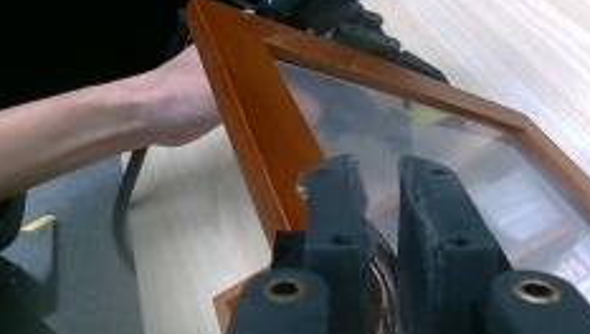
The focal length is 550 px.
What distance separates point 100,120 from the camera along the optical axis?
0.38 meters

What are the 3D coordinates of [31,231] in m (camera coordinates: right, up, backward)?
(-0.785, -0.194, -1.696)

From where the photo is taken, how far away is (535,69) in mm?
386

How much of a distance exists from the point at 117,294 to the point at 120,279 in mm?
43

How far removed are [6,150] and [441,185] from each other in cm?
36.4

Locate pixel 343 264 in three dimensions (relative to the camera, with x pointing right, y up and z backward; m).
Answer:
(0.007, -0.014, -0.080)

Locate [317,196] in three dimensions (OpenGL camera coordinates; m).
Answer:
(0.004, -0.005, -0.097)

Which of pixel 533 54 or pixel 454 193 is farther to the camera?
pixel 533 54

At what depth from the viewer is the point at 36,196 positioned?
179.4 cm

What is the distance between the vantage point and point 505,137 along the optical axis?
30.1cm

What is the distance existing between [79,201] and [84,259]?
9.34 inches

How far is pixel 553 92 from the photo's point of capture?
0.37m

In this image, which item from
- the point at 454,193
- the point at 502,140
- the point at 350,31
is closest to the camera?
the point at 454,193

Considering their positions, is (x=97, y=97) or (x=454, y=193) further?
(x=97, y=97)

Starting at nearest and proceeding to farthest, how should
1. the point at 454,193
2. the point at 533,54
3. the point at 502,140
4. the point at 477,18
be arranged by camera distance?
the point at 454,193, the point at 502,140, the point at 533,54, the point at 477,18

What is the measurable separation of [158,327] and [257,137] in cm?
26.6

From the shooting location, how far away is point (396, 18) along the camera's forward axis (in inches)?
19.08

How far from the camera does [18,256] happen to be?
164.5 centimetres

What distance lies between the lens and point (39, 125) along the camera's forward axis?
38.1cm

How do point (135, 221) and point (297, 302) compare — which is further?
point (135, 221)

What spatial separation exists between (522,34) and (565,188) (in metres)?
0.17

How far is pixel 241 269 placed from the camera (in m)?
0.39

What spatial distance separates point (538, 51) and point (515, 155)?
0.14m
